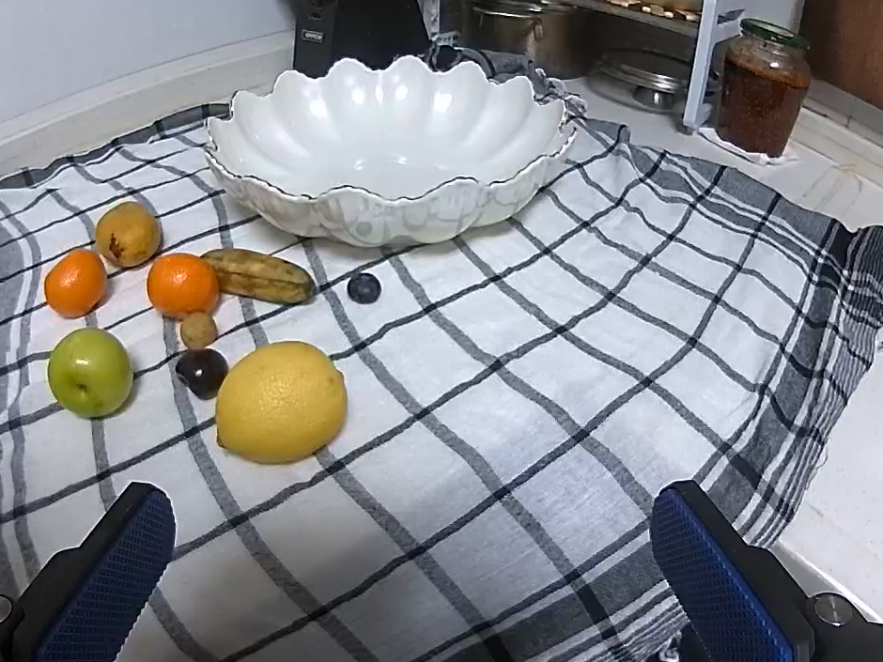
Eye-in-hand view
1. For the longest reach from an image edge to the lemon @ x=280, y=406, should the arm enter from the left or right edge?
right
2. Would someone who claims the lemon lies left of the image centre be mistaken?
no
